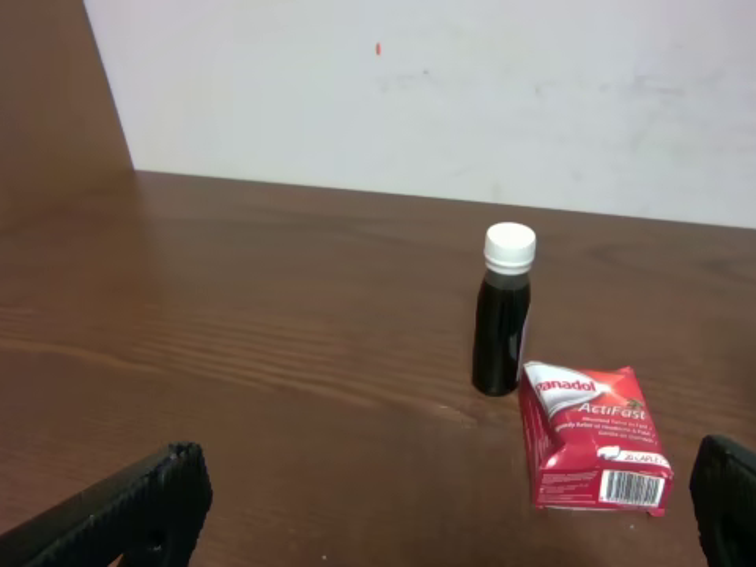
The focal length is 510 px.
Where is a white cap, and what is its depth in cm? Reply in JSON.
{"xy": [509, 244], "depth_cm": 29.7}
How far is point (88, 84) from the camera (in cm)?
62.3
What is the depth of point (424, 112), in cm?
57.7
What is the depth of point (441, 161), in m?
0.604
